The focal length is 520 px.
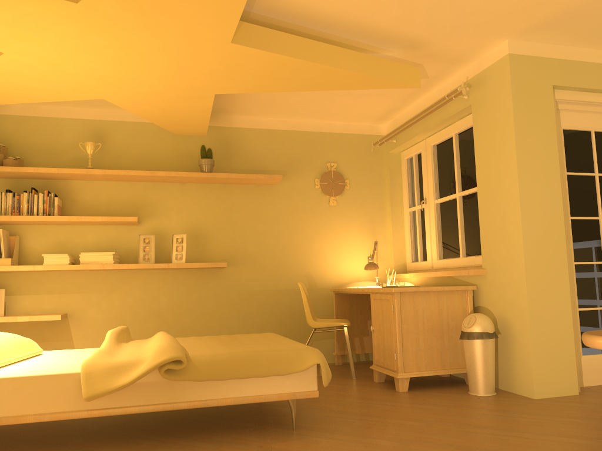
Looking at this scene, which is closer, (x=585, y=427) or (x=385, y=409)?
(x=585, y=427)

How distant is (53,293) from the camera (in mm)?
4457

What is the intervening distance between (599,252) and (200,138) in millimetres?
3500

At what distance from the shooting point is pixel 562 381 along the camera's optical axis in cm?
338

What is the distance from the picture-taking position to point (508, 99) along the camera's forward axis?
140 inches

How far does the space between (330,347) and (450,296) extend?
161 cm

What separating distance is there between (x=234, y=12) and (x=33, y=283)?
10.0 feet

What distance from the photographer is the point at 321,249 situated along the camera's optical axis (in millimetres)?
5147

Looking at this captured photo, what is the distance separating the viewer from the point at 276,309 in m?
4.96

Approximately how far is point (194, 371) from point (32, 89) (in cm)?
237

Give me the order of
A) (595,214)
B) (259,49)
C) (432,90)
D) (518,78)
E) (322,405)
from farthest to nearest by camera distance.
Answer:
(432,90) > (595,214) > (518,78) > (322,405) > (259,49)

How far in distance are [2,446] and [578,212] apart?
3.92m

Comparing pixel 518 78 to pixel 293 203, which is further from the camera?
pixel 293 203

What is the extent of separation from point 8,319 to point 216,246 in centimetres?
178

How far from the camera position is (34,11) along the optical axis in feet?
8.52

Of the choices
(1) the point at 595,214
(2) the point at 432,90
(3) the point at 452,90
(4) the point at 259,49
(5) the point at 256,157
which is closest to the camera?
(4) the point at 259,49

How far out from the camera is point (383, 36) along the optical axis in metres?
3.49

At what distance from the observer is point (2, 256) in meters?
4.15

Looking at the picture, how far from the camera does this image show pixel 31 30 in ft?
9.13

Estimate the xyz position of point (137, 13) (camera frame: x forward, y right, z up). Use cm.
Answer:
(265, -83, 108)

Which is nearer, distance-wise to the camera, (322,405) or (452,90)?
(322,405)

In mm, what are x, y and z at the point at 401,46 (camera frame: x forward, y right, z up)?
(3638, 704, 1253)

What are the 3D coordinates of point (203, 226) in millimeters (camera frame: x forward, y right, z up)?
(4864, -913, -8)
